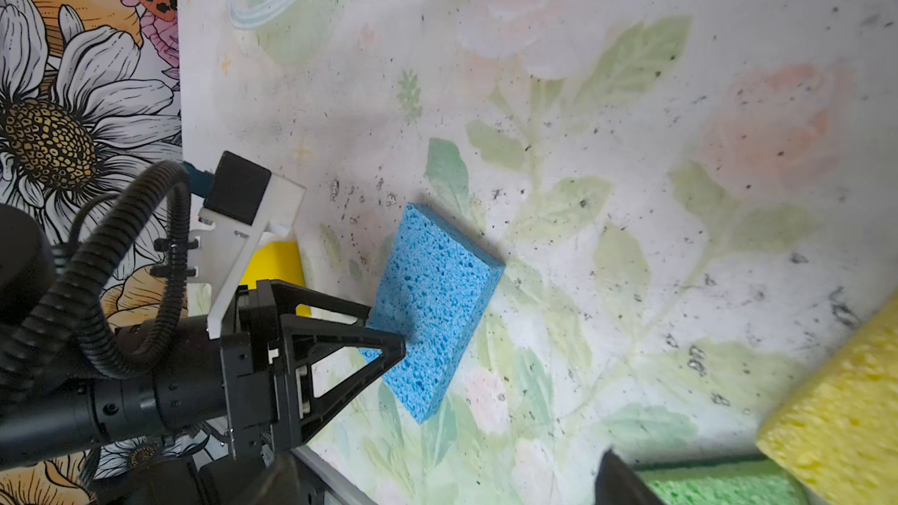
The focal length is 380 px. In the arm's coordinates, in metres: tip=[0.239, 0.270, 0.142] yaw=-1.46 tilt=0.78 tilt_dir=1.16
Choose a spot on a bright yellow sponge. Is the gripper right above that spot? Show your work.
Bright yellow sponge: at (888, 434)
Where the gripper would land: (609, 341)
Gap right in the image: about 0.092 m
Gap up in the image: about -0.006 m
Image right, in the arm's axes = (cos(yaw), sin(yaw)) = (cos(-1.46), sin(-1.46)) = (0.111, -0.994)
Image up, in the arm's axes = (-sin(yaw), cos(yaw)) = (0.994, 0.111)
Move = gap right * image right + gap up * image up = 0.092 * (0.111, -0.994) + (-0.006) * (0.994, 0.111) = (0.004, -0.092) m
Goal = tip + move = (0.239, 0.270) + (0.004, -0.092) = (0.243, 0.178) m
Length of the move = sqrt(0.004^2 + (-0.092)^2) = 0.092 m
Lined up (within 0.02 m)? 0.092 >= 0.02, so no
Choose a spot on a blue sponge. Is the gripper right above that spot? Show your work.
Blue sponge: at (439, 282)
Where the gripper would land: (609, 341)
Gap right in the image: about -0.097 m
Gap up in the image: about 0.020 m
Image right, in the arm's axes = (cos(yaw), sin(yaw)) = (cos(-1.46), sin(-1.46)) = (0.111, -0.994)
Image up, in the arm's axes = (-sin(yaw), cos(yaw)) = (0.994, 0.111)
Move = gap right * image right + gap up * image up = -0.097 * (0.111, -0.994) + 0.020 * (0.994, 0.111) = (0.009, 0.099) m
Goal = tip + move = (0.239, 0.270) + (0.009, 0.099) = (0.248, 0.369) m
Length of the move = sqrt(0.009^2 + 0.099^2) = 0.099 m
Lined up (within 0.02 m)? 0.099 >= 0.02, so no
